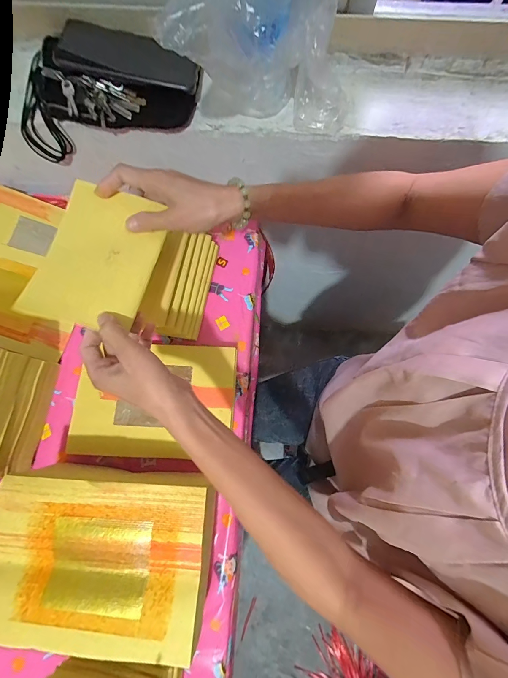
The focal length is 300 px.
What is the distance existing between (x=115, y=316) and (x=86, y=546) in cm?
24.6

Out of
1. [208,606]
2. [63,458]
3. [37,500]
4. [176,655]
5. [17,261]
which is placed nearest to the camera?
[176,655]

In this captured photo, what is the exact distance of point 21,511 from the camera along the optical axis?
1.040ft

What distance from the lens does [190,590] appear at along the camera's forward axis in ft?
1.007

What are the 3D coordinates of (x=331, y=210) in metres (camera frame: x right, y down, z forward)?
(0.090, -0.150, 0.344)

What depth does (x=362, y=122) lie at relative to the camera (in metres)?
0.399

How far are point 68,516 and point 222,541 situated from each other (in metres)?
0.201

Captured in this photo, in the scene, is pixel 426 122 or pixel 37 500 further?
pixel 426 122

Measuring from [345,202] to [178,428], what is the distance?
30.1 centimetres

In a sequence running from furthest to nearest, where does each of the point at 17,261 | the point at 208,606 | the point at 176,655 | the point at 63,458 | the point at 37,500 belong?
the point at 17,261, the point at 63,458, the point at 208,606, the point at 37,500, the point at 176,655

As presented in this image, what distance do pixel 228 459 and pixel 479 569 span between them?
0.186 metres

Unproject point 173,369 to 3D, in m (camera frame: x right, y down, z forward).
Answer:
(-0.119, 0.045, 0.437)

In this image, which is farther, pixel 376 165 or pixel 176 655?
pixel 376 165

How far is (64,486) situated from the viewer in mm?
323

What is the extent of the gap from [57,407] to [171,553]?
28.6 cm

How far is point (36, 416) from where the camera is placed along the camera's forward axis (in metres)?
0.425

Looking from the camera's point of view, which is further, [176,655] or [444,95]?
[444,95]

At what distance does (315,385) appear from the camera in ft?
1.914

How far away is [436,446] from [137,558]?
1.034 feet

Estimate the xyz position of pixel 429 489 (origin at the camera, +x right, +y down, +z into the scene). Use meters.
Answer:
(0.121, 0.104, 0.204)

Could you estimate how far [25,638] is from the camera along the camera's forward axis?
0.949 feet

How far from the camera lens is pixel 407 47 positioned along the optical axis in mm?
377

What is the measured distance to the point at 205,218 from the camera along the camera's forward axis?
1.009 feet
